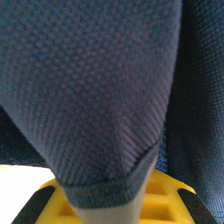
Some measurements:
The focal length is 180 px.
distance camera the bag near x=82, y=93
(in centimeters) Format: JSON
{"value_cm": 4.4}
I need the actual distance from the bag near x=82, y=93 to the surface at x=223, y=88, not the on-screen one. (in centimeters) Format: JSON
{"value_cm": 5.4}
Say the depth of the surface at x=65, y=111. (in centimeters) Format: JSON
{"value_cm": 4.5}
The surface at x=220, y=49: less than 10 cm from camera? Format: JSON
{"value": true}
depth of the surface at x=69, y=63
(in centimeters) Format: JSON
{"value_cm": 4.2}
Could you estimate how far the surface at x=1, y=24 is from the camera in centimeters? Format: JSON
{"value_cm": 4.0}
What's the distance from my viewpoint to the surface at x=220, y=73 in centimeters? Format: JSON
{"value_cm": 6.5}
